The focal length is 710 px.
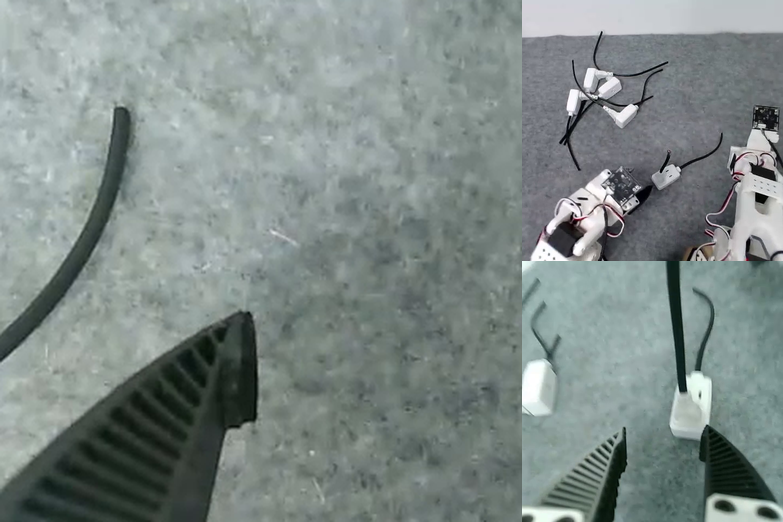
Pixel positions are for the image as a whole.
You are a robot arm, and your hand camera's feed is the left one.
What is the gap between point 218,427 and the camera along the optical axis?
114 millimetres

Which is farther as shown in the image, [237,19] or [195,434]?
[237,19]

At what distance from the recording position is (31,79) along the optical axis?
0.167 meters

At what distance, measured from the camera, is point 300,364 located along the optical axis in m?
0.158

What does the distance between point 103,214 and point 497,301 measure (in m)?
0.091

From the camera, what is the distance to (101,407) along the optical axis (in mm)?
101

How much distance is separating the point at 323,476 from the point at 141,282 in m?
0.058

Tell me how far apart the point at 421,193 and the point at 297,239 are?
0.101ft

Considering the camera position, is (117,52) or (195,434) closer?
(195,434)

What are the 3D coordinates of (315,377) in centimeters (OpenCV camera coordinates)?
(1.2, 2.6, 15.8)

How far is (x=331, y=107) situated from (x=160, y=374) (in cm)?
8.3

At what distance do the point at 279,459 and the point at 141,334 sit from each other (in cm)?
4.0

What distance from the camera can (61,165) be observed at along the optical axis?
16.4 centimetres

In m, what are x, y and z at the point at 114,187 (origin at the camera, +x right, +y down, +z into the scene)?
(-0.033, -0.017, 0.162)

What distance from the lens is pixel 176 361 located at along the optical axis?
11.3 centimetres

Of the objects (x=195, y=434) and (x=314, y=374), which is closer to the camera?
(x=195, y=434)

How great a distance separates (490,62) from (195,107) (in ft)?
0.235

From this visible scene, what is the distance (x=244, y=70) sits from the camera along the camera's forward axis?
16.6 cm

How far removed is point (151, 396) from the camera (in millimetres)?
105

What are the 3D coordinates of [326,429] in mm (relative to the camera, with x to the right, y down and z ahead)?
(14, 37, 157)

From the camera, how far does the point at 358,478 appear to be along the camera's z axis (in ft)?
0.510
